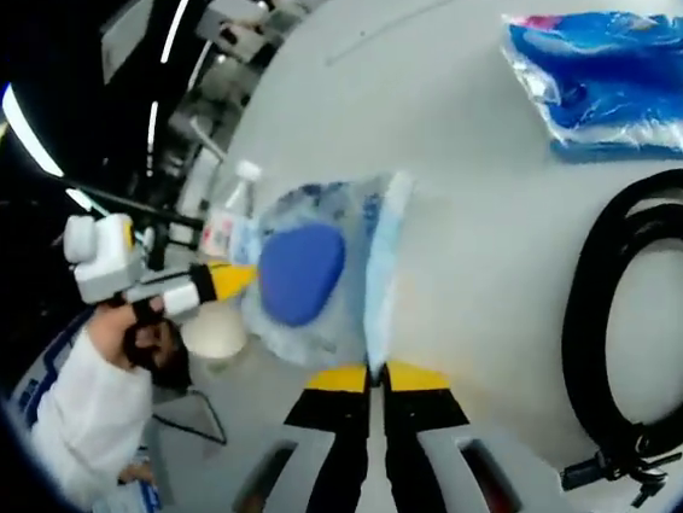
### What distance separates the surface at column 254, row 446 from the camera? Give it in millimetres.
Roughly 216 millimetres from the viewpoint.

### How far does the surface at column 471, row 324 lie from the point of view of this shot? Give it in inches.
3.8 inches.

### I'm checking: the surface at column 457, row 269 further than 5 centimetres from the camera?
Yes.

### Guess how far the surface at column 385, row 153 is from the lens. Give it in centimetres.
Its depth is about 15.5 centimetres.

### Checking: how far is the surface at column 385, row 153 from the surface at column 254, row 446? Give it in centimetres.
Roughly 31.4 centimetres.

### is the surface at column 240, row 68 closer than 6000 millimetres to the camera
Yes.

